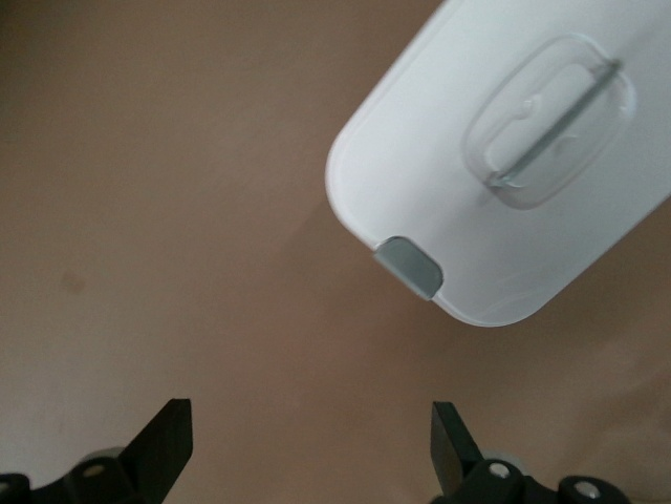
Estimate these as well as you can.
- Ignoring left-right and up-down, how far ahead of the fingers along the tool axis is the lid? No need to be exact.
- Roughly 17 centimetres.
- I need to point straight at the lid. How much left/right, how much up/down? No need to be exact.
- 14 centimetres to the right / 13 centimetres up.
